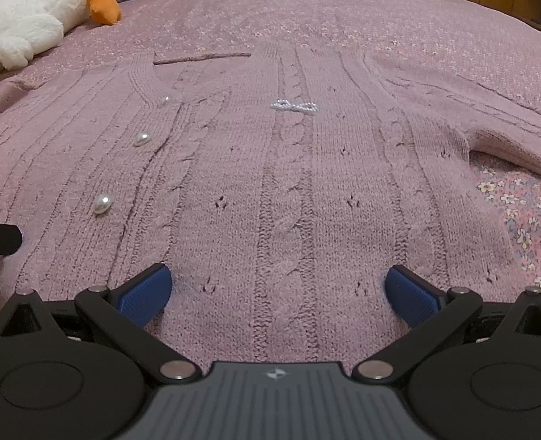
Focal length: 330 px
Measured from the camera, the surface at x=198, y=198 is 0.181 m away.
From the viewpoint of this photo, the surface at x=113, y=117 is 0.259 m away.
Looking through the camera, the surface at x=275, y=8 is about 0.598 m away.
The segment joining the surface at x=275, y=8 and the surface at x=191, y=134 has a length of 0.537 m.
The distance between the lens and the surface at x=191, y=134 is 0.226 m.
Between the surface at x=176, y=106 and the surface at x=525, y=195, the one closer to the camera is the surface at x=525, y=195.
